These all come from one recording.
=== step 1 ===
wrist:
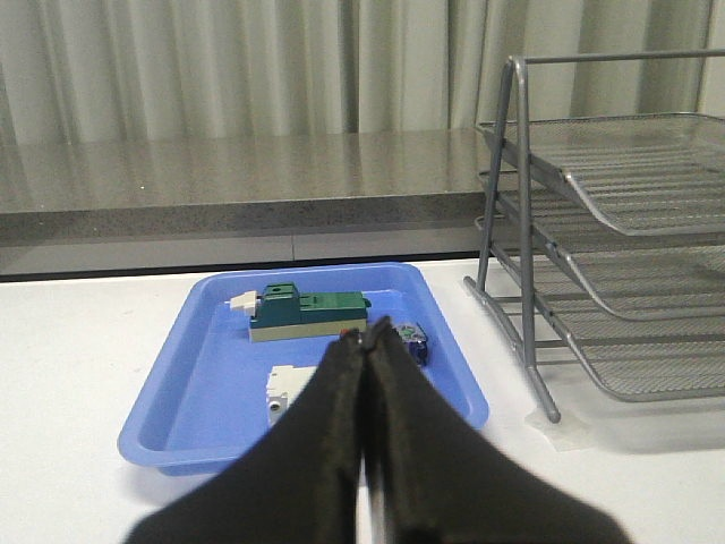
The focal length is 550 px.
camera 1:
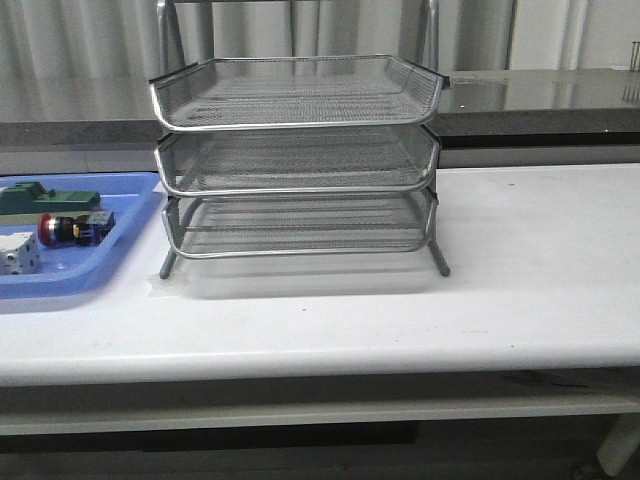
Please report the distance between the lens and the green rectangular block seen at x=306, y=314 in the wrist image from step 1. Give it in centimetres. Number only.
56.0

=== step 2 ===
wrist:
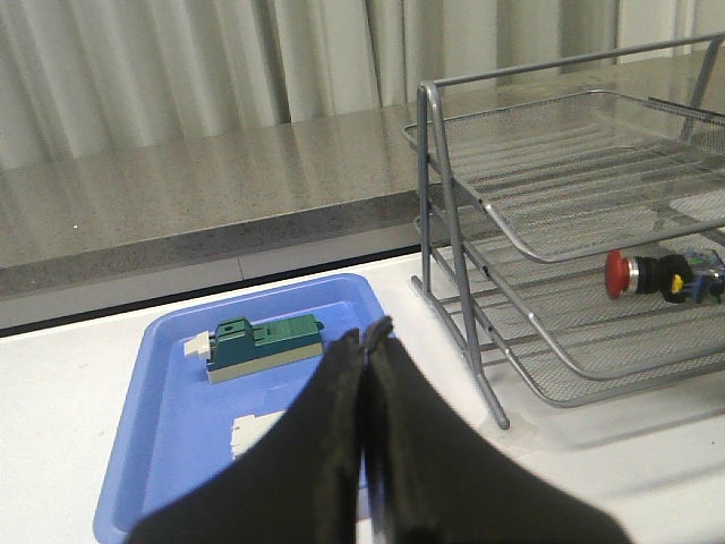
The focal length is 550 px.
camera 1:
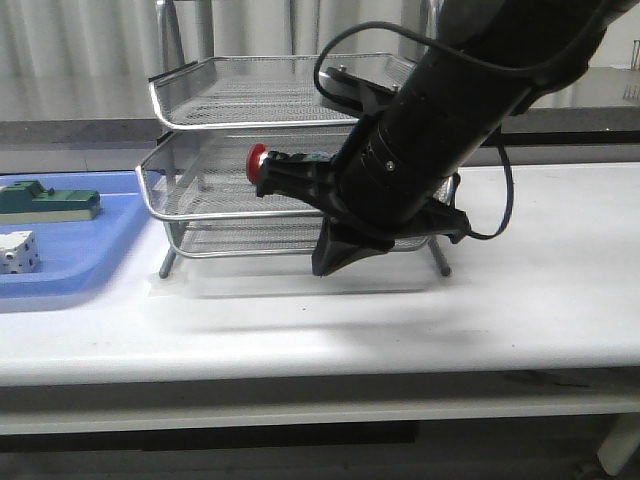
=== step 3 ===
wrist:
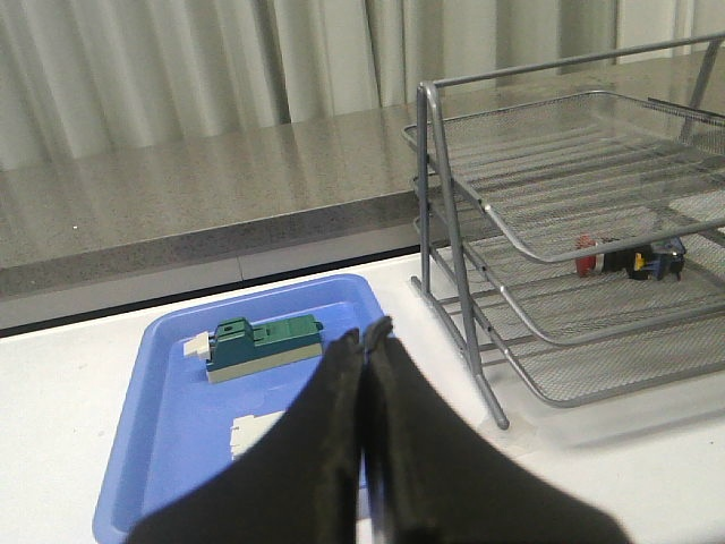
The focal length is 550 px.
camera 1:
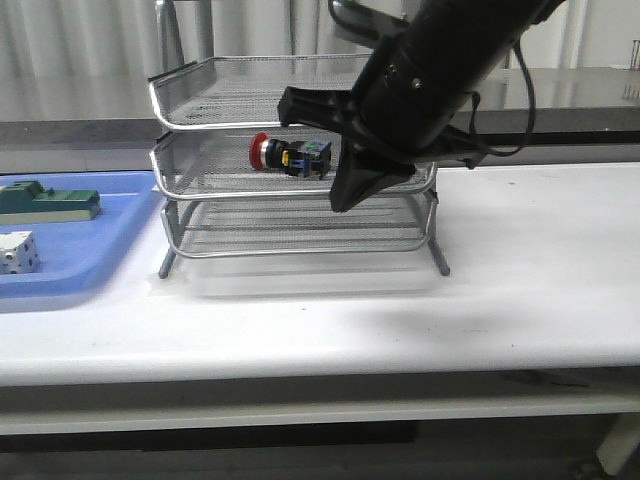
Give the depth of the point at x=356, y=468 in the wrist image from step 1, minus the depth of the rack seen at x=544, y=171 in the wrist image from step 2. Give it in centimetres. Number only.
-47.8

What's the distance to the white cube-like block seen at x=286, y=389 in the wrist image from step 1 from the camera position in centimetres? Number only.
41.8

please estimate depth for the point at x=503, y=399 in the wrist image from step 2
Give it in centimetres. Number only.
49.7

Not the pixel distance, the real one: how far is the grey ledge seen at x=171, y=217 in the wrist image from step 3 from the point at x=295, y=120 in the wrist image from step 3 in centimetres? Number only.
55.7

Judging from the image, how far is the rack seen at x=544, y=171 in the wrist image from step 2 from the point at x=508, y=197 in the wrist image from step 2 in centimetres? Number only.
6.3

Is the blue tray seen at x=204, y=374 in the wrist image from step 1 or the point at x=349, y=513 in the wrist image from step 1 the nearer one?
point at x=349, y=513 in the wrist image from step 1

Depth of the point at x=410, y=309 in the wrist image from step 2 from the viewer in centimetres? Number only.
65.3

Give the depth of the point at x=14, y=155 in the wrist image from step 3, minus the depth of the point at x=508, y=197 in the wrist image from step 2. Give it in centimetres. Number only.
67.4

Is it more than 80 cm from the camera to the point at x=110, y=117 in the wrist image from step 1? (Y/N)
Y

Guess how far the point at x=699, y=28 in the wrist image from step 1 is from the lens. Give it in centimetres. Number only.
123.2

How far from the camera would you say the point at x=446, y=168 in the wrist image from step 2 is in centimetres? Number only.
46.0

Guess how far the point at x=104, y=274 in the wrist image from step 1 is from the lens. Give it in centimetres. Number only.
75.4

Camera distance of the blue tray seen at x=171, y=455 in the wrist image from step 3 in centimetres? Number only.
48.7

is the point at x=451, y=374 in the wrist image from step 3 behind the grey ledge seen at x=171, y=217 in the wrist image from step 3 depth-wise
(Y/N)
N

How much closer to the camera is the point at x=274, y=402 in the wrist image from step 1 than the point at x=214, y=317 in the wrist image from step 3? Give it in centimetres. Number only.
24.9

